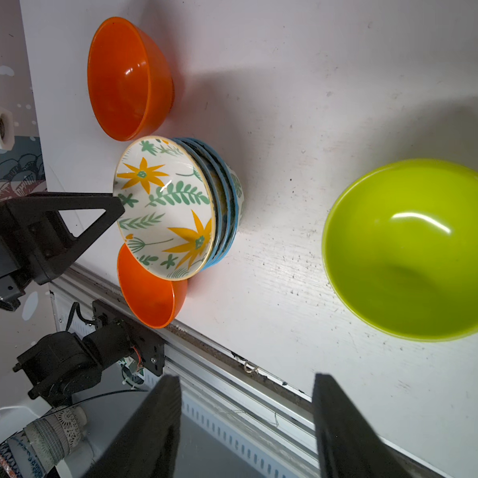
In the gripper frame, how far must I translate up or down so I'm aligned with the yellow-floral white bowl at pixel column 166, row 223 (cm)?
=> Down 2.6 cm
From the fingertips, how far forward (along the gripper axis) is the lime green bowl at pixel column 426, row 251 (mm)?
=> 116 mm
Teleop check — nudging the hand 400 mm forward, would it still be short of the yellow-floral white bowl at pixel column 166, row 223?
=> No
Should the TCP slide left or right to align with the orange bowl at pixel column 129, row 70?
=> Left
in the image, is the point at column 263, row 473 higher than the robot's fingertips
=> No
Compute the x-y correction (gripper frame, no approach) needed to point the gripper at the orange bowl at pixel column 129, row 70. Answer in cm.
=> Left 13.9 cm, then up 11.0 cm
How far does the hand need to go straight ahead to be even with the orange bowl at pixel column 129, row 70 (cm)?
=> 29.8 cm
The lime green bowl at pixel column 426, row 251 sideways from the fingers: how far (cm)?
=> Right 13.6 cm
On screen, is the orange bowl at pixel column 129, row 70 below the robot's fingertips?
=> No
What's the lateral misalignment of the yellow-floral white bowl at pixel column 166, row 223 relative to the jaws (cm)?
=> Left 8.5 cm
